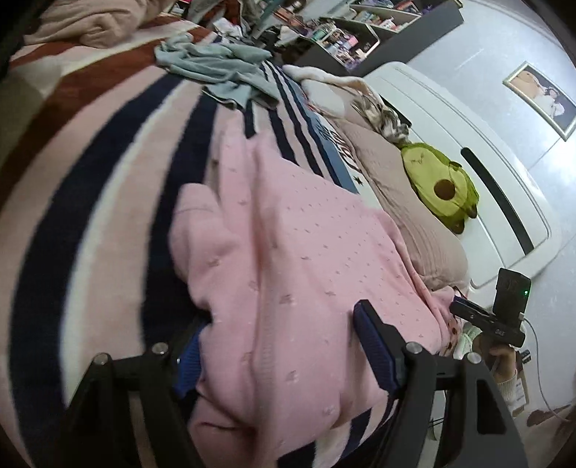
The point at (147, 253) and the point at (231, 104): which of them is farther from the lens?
point at (231, 104)
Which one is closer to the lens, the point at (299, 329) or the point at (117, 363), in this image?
point at (117, 363)
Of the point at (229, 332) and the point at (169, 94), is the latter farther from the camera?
yes
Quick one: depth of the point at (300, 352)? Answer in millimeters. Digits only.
87
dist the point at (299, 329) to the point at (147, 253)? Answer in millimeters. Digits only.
89
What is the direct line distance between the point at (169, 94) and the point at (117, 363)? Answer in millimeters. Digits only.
281
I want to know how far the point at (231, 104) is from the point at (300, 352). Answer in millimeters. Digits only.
347
